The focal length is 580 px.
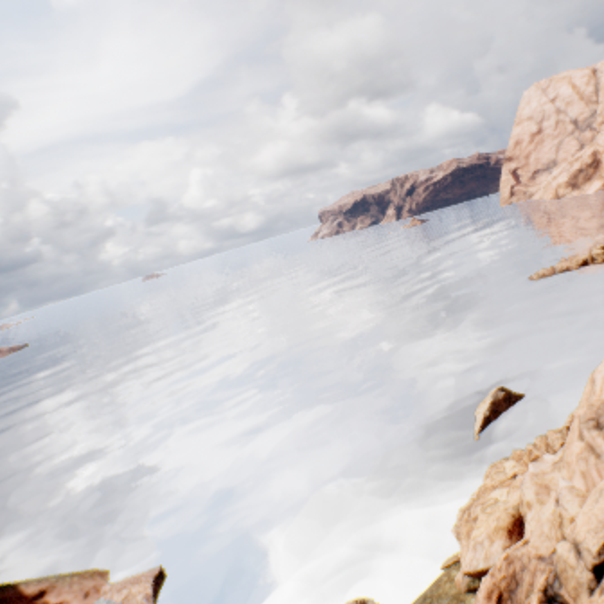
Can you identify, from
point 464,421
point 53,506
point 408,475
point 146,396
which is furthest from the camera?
point 146,396

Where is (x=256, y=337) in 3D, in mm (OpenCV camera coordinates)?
(-4777, 3667, 67938)

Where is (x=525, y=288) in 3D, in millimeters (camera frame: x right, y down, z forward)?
(19932, -1224, 48934)

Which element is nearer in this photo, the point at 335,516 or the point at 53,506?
the point at 335,516

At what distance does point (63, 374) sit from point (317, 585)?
74265mm

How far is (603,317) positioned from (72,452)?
127ft

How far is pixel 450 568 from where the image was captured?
60.8ft

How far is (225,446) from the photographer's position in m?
36.3

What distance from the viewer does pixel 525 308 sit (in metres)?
43.1

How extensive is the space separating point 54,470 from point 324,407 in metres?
19.7

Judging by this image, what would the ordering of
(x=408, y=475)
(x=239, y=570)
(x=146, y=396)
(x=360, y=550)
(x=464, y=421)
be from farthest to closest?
(x=146, y=396) > (x=464, y=421) > (x=408, y=475) > (x=239, y=570) > (x=360, y=550)

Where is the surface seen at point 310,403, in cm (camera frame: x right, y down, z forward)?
(79, 638, 3853)

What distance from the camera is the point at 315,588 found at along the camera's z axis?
2028 cm

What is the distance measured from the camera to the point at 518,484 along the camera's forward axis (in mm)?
16727

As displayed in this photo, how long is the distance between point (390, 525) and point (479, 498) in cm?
547

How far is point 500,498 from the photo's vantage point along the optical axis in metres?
16.6

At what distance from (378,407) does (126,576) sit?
48.5ft

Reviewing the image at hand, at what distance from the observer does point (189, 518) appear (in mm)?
28755

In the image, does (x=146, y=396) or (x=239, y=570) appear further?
(x=146, y=396)

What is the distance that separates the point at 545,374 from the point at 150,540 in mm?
20668

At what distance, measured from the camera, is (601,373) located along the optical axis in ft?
46.2

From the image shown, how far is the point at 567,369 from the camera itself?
29.6m

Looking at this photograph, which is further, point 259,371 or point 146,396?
point 146,396
